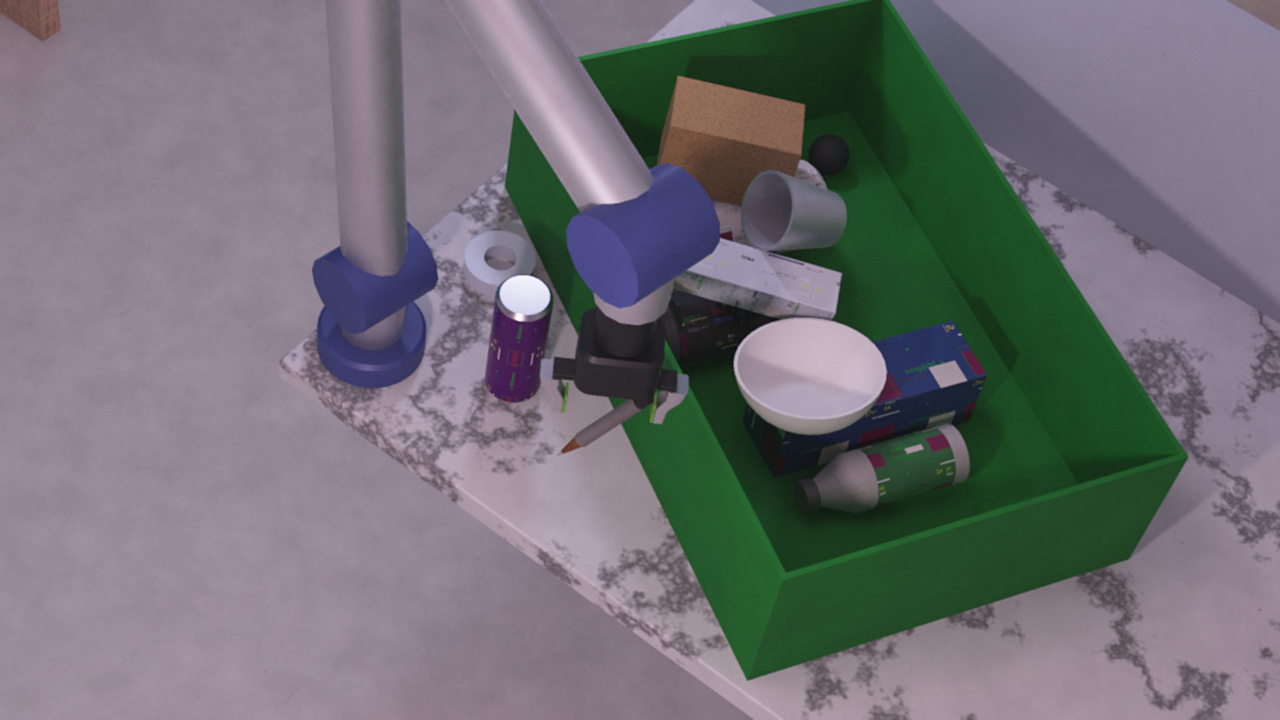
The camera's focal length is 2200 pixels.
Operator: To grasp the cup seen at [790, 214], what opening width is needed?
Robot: 6 cm
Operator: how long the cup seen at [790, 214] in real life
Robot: 10 cm
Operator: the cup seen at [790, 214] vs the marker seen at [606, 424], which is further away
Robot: the cup
